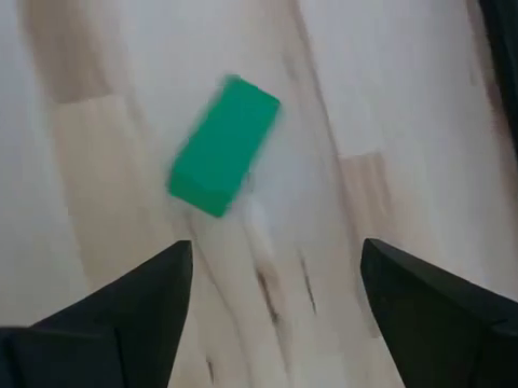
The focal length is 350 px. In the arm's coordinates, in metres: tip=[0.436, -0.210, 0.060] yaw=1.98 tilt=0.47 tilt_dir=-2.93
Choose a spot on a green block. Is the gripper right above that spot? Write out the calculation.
Green block: at (213, 162)
Where the gripper would land: (256, 246)
Error right in the image: about -0.021 m
Error up in the image: about 0.035 m
Image right, in the arm's axes = (cos(yaw), sin(yaw)) = (cos(1.98), sin(1.98)) = (-0.398, 0.917)
Image up, in the arm's axes = (-sin(yaw), cos(yaw)) = (-0.917, -0.398)
Move = error right * image right + error up * image up = -0.021 * (-0.398, 0.917) + 0.035 * (-0.917, -0.398) = (-0.024, -0.033) m
New position = tip + move = (0.436, -0.210) + (-0.024, -0.033) = (0.412, -0.243) m
Length of the move = sqrt((-0.024)^2 + (-0.033)^2) = 0.041 m
Lined up (within 0.02 m)? 0.041 >= 0.02, so no
